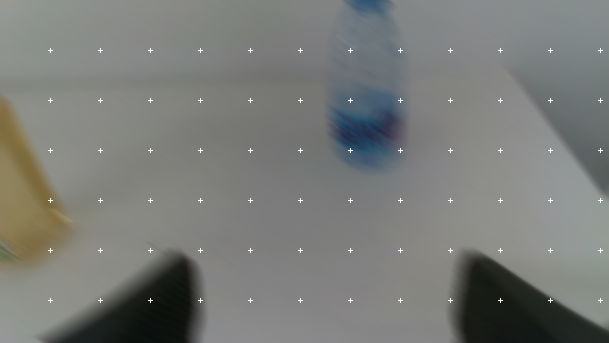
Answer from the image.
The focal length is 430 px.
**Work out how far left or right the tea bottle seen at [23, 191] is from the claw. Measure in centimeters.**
Left 22.5 cm

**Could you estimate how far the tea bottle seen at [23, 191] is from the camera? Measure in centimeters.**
Approximately 33.4 cm

